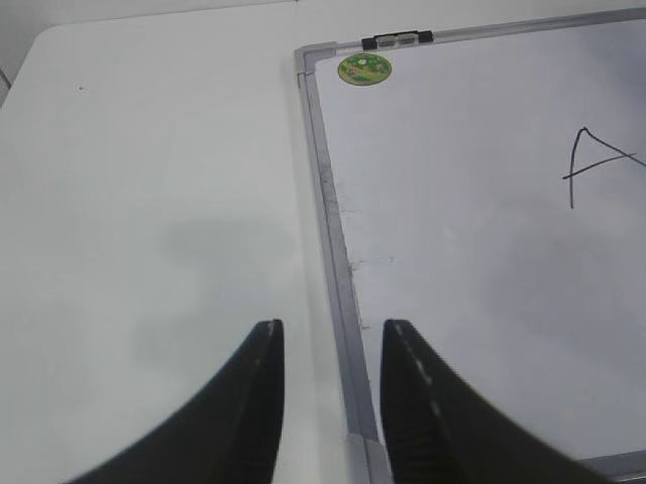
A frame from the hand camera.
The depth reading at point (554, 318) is 330 millimetres.
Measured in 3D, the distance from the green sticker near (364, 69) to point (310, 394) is 340 millimetres.
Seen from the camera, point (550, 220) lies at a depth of 380 millimetres.
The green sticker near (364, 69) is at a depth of 514 millimetres.
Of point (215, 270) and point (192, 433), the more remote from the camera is point (215, 270).
